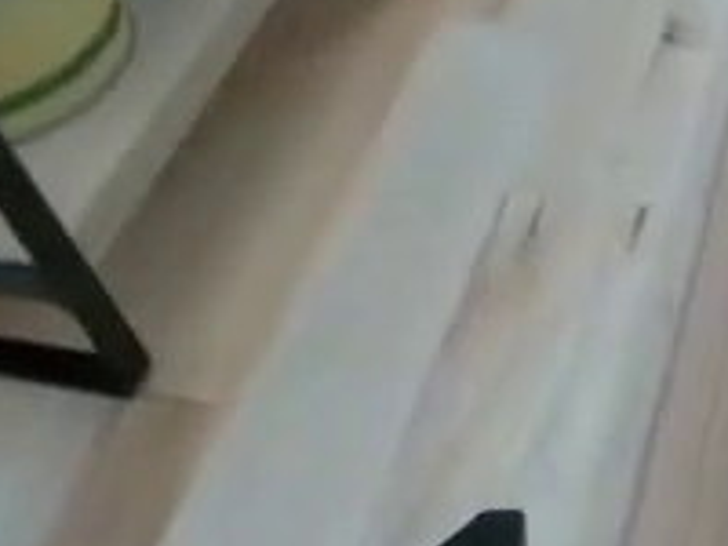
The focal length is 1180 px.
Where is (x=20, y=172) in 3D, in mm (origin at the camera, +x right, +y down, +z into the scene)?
(-67, -19, 251)

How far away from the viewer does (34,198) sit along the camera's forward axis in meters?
0.256

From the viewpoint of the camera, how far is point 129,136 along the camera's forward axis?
29.0cm

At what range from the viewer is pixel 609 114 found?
1.064 ft

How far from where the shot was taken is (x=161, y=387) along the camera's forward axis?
29.7 centimetres

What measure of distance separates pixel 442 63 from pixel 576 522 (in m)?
0.163

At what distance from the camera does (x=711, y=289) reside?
0.274 m

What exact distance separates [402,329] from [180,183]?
9.1 cm

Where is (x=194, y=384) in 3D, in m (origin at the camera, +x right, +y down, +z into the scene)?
(-0.040, 0.027, 0.295)

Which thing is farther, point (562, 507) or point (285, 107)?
point (285, 107)

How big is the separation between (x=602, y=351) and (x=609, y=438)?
0.025 meters

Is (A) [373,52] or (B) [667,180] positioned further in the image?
(A) [373,52]

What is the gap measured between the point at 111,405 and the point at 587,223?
0.126m

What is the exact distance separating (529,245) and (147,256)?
0.340 feet

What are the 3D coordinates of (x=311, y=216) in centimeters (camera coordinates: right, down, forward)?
(-1.3, -1.5, 32.5)

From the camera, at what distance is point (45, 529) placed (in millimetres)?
277

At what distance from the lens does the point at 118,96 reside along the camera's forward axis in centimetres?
30.2

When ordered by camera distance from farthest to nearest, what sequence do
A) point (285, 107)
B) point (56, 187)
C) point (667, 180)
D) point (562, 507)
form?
point (285, 107)
point (667, 180)
point (56, 187)
point (562, 507)

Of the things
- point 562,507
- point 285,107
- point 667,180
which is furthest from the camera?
point 285,107

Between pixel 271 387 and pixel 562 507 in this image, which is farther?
pixel 271 387

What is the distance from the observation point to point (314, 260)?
0.314 m

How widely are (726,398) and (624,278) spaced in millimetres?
44

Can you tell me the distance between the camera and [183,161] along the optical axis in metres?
0.353
